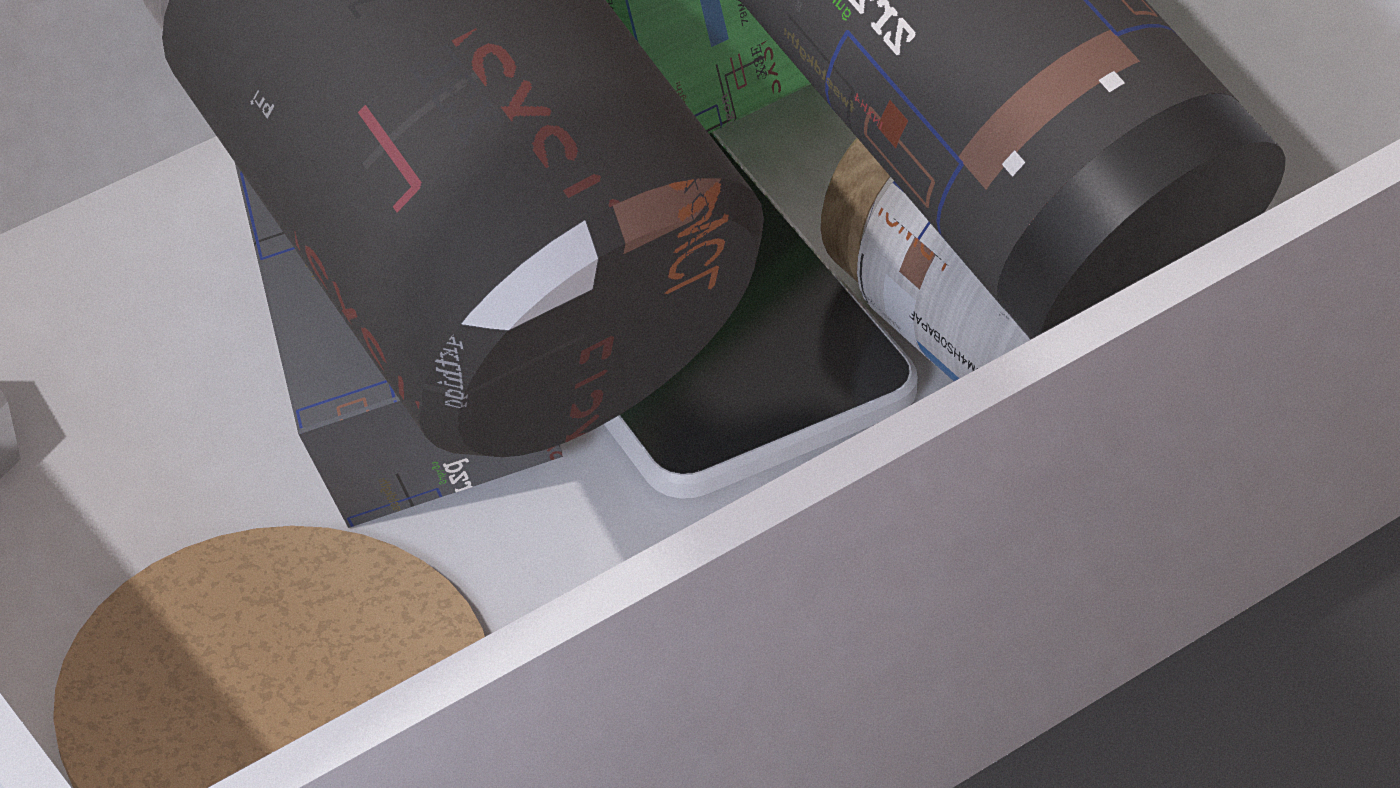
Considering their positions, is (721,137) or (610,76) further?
(721,137)

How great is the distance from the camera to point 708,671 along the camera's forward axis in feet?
2.173

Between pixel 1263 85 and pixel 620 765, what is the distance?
0.990 ft

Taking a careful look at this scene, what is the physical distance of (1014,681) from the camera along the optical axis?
0.740m

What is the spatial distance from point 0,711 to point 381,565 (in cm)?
18.4

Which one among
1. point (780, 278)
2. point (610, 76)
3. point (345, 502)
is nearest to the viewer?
point (610, 76)

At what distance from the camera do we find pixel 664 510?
31.83 inches

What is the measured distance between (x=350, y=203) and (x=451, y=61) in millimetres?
37

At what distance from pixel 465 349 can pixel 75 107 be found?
22.1 cm

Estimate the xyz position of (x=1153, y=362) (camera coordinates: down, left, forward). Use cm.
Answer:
(-0.7, -9.4, 69.6)

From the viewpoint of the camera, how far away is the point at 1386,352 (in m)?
0.755

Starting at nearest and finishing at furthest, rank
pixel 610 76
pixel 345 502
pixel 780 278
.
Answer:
pixel 610 76 < pixel 345 502 < pixel 780 278

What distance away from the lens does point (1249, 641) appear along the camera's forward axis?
0.781 meters

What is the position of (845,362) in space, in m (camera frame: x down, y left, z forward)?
(-0.008, -0.036, 0.832)

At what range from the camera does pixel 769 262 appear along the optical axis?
0.858m

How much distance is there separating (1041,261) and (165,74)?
0.910 ft

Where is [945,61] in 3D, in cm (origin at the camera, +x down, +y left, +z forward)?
(-7.2, -5.3, 72.6)

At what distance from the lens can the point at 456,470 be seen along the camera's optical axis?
79.8 centimetres

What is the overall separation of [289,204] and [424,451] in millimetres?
87

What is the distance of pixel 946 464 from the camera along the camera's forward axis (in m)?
0.671

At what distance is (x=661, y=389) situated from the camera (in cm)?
82.6

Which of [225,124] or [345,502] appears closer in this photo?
[225,124]

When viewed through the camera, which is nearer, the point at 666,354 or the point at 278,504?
the point at 666,354
